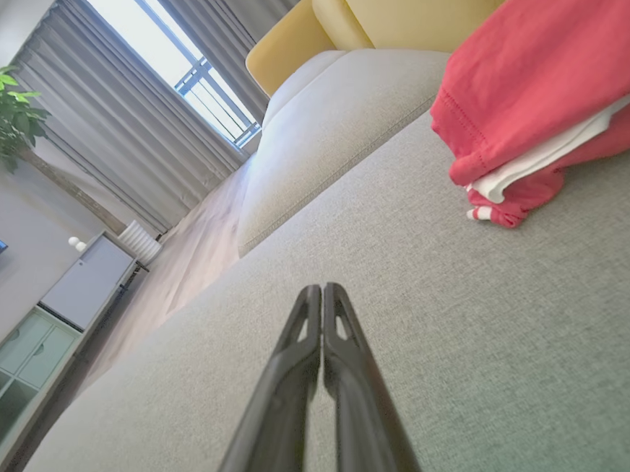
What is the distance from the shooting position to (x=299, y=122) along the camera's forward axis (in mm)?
956

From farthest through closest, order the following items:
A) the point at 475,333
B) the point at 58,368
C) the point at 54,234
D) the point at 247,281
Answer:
the point at 54,234
the point at 58,368
the point at 247,281
the point at 475,333

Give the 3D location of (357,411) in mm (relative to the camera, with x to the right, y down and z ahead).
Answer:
(7, 31, 61)

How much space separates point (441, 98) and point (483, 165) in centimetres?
7.2

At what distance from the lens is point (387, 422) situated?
58 millimetres

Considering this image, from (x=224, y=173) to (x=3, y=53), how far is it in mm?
2095

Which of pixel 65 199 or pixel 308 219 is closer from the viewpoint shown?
pixel 308 219

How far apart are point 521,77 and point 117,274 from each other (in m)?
3.038

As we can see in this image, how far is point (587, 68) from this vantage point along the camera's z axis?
177 mm

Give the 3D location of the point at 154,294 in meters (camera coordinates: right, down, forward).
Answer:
(-1.074, 0.389, 2.355)

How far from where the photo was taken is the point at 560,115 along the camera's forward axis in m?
0.181

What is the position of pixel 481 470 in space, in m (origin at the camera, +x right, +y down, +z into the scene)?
(0.064, 0.090, 0.127)

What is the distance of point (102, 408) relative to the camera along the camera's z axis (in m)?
0.412

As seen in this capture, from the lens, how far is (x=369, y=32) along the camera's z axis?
4.406ft

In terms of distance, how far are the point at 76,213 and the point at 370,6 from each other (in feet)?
10.364

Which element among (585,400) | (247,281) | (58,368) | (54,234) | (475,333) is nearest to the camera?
(585,400)

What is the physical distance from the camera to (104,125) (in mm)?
3561

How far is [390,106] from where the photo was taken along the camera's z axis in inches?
23.73

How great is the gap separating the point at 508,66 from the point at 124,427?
17.03 inches

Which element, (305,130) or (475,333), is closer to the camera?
(475,333)

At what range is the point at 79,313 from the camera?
2.263 m

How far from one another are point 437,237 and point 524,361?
0.098m

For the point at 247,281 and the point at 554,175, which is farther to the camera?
the point at 247,281
